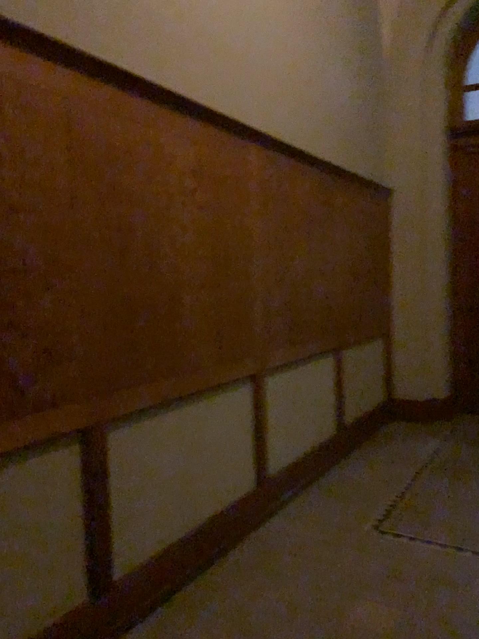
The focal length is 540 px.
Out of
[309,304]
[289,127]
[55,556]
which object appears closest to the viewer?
[55,556]

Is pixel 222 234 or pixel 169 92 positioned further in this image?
pixel 222 234

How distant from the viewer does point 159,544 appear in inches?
97.5

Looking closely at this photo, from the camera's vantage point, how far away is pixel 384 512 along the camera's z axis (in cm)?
318

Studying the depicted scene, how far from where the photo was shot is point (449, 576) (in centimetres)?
248

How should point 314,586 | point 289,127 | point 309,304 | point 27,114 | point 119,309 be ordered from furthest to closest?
point 309,304, point 289,127, point 314,586, point 119,309, point 27,114

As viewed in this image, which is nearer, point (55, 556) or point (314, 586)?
point (55, 556)

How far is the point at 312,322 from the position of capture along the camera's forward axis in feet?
13.1

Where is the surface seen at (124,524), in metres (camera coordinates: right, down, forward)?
(-0.48, 0.90, 2.28)

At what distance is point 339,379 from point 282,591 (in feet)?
7.81

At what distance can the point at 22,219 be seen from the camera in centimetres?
179

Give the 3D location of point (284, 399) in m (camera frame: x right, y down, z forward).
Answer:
(0.31, 0.59, 3.64)

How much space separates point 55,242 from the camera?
192cm

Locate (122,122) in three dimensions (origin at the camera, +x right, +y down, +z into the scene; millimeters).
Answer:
(-483, -790, 2227)

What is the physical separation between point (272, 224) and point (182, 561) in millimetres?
2004

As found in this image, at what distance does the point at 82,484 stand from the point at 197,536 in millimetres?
897

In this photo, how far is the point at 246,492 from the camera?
321 centimetres

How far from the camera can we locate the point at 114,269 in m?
2.19

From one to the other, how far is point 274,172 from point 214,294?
1063 mm

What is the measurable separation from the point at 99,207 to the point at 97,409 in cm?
80

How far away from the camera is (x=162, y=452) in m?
2.51

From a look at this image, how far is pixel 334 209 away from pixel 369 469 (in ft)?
6.71

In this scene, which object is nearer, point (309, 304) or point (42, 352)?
point (42, 352)
